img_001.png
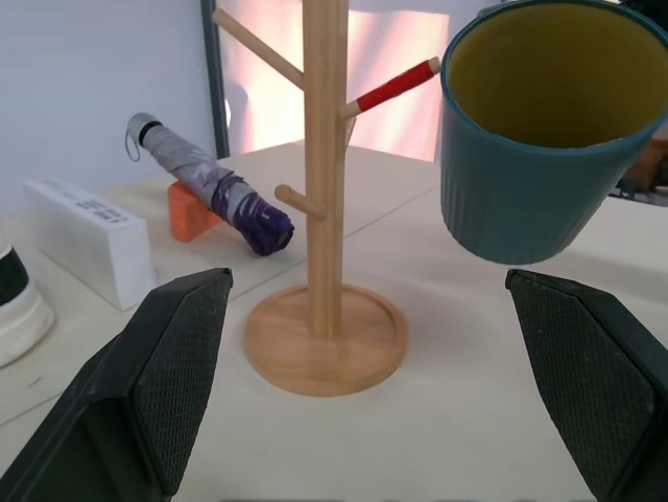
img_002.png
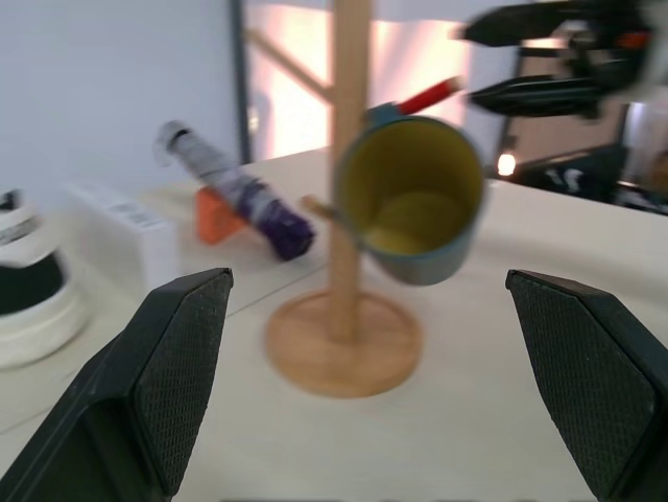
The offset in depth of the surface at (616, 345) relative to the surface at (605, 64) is -0.18 meters.
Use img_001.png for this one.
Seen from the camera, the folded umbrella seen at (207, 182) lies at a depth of 0.45 meters.
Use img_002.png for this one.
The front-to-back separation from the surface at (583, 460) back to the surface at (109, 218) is 0.33 meters.
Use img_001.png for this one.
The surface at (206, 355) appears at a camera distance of 0.08 meters.
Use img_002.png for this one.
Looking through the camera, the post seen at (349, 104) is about 0.24 meters away.
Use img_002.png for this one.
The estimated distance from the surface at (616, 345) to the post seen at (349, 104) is 0.20 meters.
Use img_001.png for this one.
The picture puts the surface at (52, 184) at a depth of 0.44 meters.
